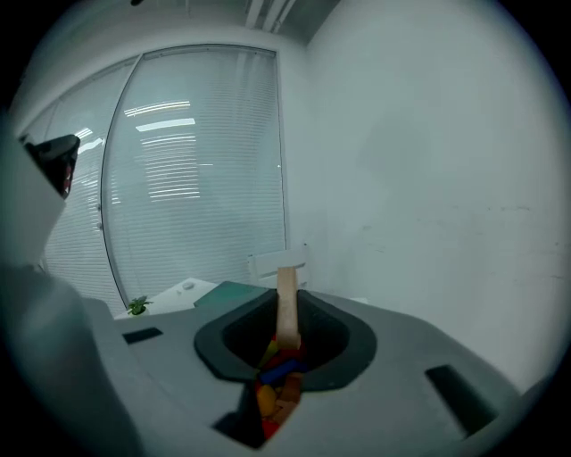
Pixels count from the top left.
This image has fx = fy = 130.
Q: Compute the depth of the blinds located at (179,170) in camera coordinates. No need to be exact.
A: About 55 centimetres.
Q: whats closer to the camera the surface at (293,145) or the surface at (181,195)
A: The surface at (181,195).
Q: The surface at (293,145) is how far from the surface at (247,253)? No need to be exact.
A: About 69 centimetres.
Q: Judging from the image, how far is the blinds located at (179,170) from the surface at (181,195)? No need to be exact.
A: About 13 centimetres.
